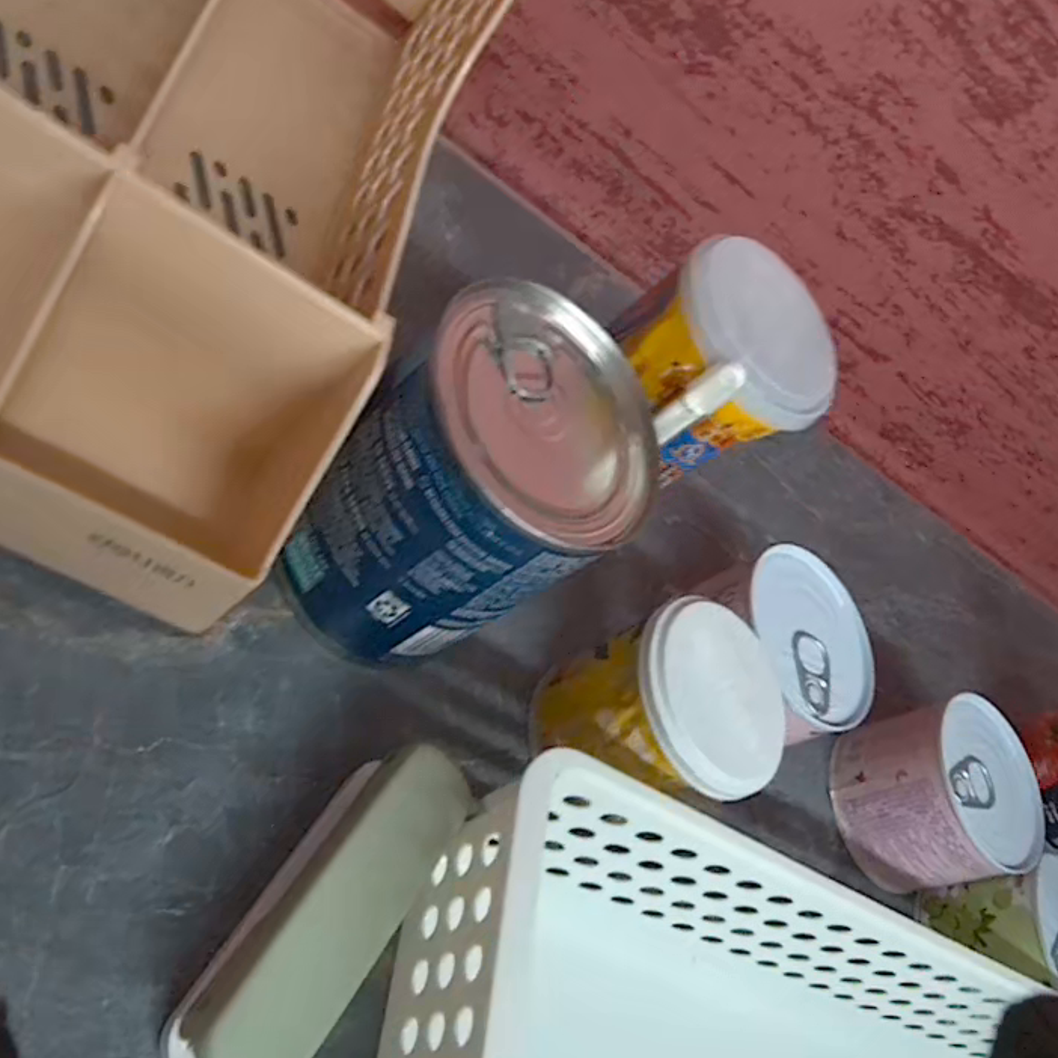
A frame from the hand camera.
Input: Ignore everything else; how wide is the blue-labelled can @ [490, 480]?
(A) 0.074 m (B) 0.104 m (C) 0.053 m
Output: A
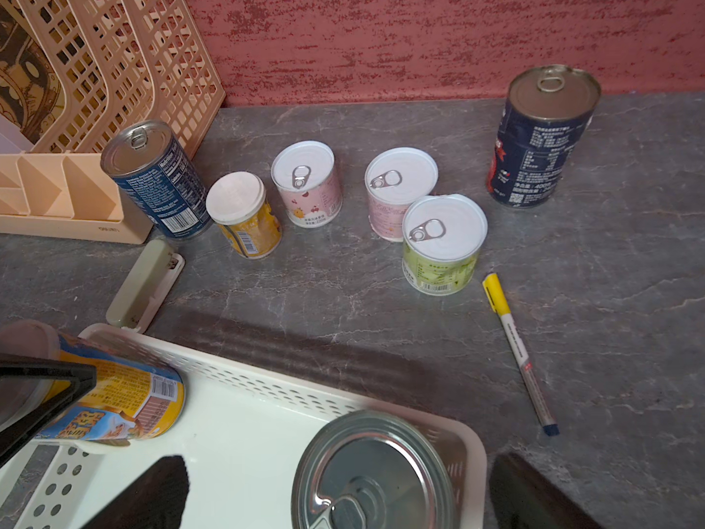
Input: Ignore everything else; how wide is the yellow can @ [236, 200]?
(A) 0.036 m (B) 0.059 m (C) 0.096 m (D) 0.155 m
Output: B
